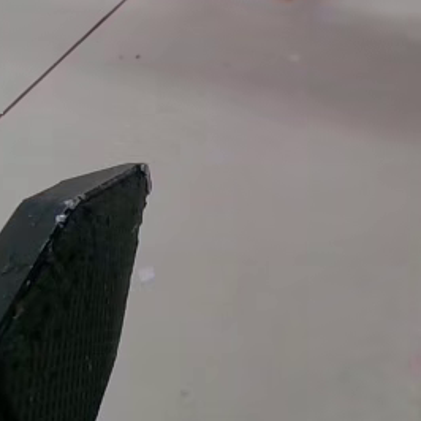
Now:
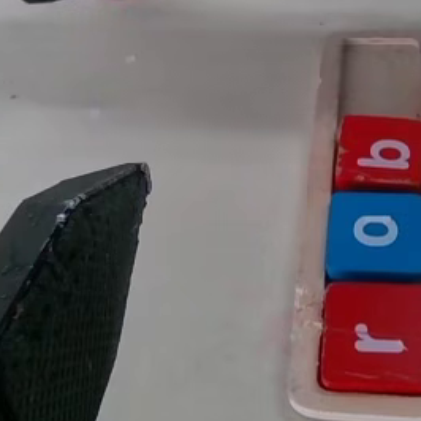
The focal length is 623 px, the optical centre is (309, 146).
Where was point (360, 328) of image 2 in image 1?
out of view
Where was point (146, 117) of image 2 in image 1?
[307, 116]
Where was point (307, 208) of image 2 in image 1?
out of view
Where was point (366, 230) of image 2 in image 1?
out of view
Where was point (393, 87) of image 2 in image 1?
out of view
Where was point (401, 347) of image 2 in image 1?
out of view
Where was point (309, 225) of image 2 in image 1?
out of view
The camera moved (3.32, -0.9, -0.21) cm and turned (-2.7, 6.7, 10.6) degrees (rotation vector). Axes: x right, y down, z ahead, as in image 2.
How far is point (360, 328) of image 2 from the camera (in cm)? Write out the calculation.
Match in image 1: out of view, so can't triangulate
Estimated depth ~ 18.0 cm
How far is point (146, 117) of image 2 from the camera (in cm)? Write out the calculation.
Match in image 1: (307, 116)
Lens distortion: small
With the camera's turn undone = (307, 116) rotated by (2.7, -6.7, -10.6) degrees = (226, 94)
Disparity in x = 226 - 146 = 80 px
Pixels from centre = 226 - 309 = -83 px
Depth = (focal length * move right - pixels from centre * move ahead) / disparity = (623 * 3.32 - (-83) * (-0.21)) / 80 = (2068.36 - 17.43) / 80 = 2050.93 / 80 = 25.6 cm
